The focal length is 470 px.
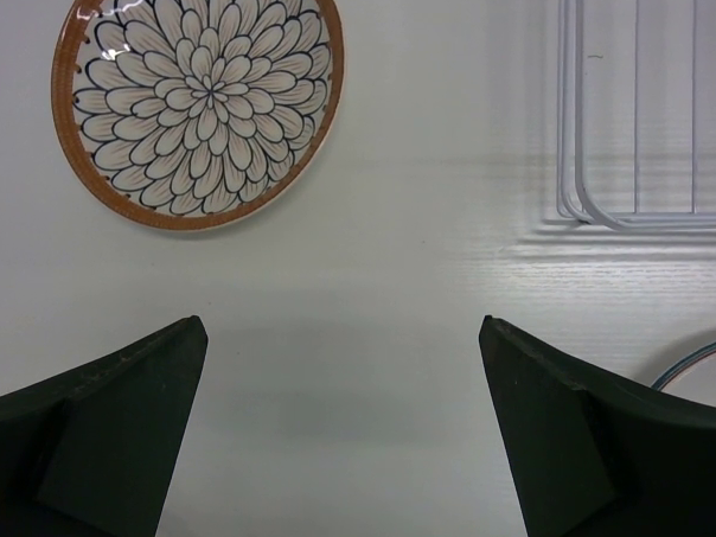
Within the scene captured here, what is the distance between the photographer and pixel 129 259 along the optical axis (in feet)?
1.107

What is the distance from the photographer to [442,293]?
300 mm

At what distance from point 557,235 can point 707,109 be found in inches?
4.58

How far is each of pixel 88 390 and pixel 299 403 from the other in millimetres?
236

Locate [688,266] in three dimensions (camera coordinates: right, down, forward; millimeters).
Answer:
(200, -1, 277)

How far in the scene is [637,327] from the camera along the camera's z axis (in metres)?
0.280

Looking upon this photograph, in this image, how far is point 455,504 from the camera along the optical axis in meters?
0.293

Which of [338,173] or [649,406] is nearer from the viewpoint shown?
[649,406]

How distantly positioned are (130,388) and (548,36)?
314mm

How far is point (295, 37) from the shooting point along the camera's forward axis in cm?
31.2

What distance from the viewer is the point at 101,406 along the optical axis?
90mm

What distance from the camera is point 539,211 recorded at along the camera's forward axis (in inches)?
11.52

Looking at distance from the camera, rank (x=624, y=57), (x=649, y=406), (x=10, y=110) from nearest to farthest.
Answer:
(x=649, y=406), (x=624, y=57), (x=10, y=110)

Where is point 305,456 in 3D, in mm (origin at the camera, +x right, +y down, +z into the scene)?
(-35, 126, 310)

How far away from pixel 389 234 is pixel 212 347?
5.74 inches

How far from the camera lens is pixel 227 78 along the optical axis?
32.3cm

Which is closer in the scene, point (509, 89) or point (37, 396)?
point (37, 396)

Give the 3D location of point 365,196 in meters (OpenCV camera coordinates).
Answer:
(0.005, -0.048, 0.311)

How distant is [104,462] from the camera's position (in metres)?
0.091

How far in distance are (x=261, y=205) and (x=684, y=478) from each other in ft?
0.854

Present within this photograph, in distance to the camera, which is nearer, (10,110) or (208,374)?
(208,374)

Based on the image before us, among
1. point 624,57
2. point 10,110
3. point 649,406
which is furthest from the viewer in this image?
point 10,110

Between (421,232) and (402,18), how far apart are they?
5.78 inches
